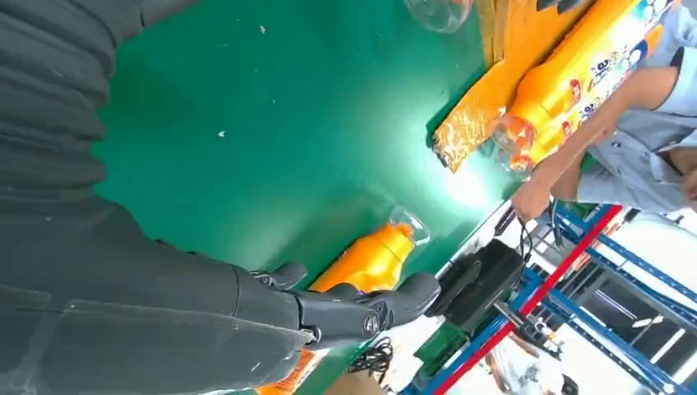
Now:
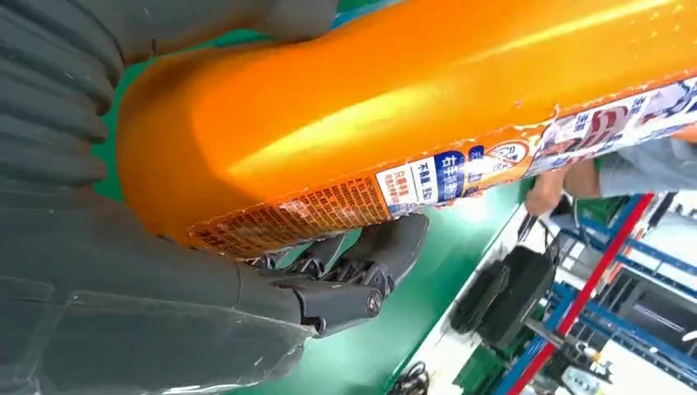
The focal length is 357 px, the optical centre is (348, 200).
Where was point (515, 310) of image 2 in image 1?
[481, 299]
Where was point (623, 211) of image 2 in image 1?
[601, 208]
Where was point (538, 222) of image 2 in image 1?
[517, 219]
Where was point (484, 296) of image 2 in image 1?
[454, 286]
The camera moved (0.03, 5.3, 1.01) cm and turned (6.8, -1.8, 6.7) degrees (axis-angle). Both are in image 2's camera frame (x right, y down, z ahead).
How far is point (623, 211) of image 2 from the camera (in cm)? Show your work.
Same point in image 1: (601, 208)
Lens distortion: small
Without the rotation = (601, 208) rotated by (-6.8, 1.8, -6.7) degrees = (621, 220)
Parallax in y = 220 - 211 = 9 px, too small to triangulate
Estimated depth: about 240.1 cm
